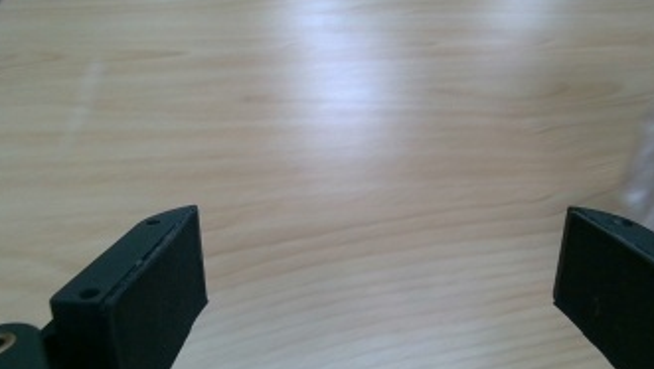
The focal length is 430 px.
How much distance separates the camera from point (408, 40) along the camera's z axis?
0.31m

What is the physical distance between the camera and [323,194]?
20.6 centimetres

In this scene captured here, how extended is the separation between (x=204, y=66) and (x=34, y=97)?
0.09 m

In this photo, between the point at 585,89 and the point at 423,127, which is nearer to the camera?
the point at 423,127

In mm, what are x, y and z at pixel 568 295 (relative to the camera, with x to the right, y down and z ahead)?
(51, 24, 88)

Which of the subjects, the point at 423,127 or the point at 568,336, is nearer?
the point at 568,336

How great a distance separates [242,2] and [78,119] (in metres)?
0.16

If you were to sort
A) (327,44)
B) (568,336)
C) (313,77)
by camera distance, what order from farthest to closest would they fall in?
1. (327,44)
2. (313,77)
3. (568,336)

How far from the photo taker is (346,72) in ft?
0.92

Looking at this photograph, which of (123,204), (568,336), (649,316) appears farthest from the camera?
(123,204)

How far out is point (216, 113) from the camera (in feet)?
0.79

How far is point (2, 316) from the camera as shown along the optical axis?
155 mm

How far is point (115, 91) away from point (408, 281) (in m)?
0.19

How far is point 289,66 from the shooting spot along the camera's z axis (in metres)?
0.28

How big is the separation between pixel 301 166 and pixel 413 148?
63 mm

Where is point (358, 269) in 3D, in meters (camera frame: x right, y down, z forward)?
(0.013, 0.036, 0.180)

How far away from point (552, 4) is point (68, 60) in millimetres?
386

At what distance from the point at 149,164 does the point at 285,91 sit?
91 mm

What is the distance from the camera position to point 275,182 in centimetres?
21.0

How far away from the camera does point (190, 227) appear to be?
0.289 ft

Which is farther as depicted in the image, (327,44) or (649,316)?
(327,44)

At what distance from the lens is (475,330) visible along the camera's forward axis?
0.540 ft

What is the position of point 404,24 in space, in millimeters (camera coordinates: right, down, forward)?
(59, -122, 331)
